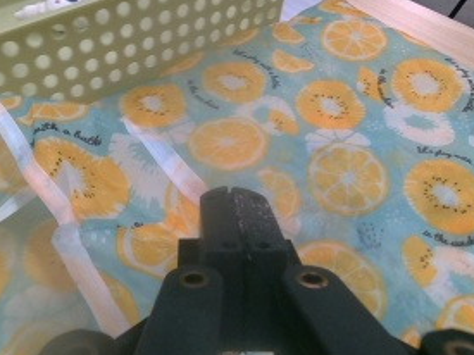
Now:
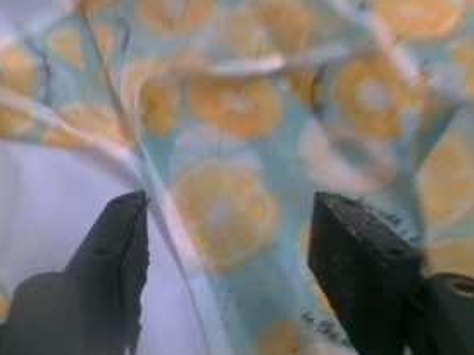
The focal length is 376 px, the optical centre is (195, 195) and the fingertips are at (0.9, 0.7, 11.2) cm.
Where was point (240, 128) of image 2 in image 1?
[70, 284]
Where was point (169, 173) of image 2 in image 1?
[3, 338]
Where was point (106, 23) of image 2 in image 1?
out of view
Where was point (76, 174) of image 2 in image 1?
out of view
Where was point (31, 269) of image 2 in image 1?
out of view
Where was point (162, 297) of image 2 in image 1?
out of view
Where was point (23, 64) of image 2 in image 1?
out of view
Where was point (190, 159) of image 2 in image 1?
[20, 323]
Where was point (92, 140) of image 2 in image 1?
out of view
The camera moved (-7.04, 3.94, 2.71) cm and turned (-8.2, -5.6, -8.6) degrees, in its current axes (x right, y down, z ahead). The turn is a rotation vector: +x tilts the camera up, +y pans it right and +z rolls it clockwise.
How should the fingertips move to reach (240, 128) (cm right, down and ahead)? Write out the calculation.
Match in image 1: (70, 284)
Lens distortion: small
Without the rotation = (70, 284) rotated by (8.2, 5.6, 8.6) degrees = (104, 211)
Parallax in x = 104 - 240 = -136 px
Pixels from centre = 104 - 195 = -91 px
Depth = (focal length * move right - pixels from centre * move ahead) / parallax = (376 * (-7.04) - (-91) * 2.71) / (-136) = (-2647.04 - (-246.61)) / (-136) = -2400.43 / (-136) = 17.7 cm
Right of the camera = (x - centre x) * depth / focal length = (240 - 195) * 17.7 / 376 = 2.1 cm
Down from the camera = (y - centre y) * depth / focal length = (128 - 195) * 17.7 / 376 = -3.2 cm
From the fingertips = (right, down, depth) - fingertips = (2.1, -3.2, 17.7) - (0.9, 0.7, 11.2) = (1.2, -3.9, 6.5) cm
Between the fingers? no
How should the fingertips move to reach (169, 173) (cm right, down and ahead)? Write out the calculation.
Match in image 1: (3, 338)
Lens distortion: small
Without the rotation = (3, 338) rotated by (8.2, 5.6, 8.6) degrees = (40, 250)
Parallax in x = 40 - 169 = -129 px
Pixels from centre = 40 - 195 = -155 px
Depth = (focal length * move right - pixels from centre * move ahead) / parallax = (376 * (-7.04) - (-155) * 2.71) / (-129) = (-2647.04 - (-420.05)) / (-129) = -2226.99 / (-129) = 17.3 cm
Right of the camera = (x - centre x) * depth / focal length = (169 - 195) * 17.3 / 376 = -1.2 cm
Down from the camera = (y - centre y) * depth / focal length = (173 - 195) * 17.3 / 376 = -1.0 cm
From the fingertips = (right, down, depth) - fingertips = (-1.2, -1.0, 17.3) - (0.9, 0.7, 11.2) = (-2.1, -1.7, 6.1) cm
Between the fingers? no
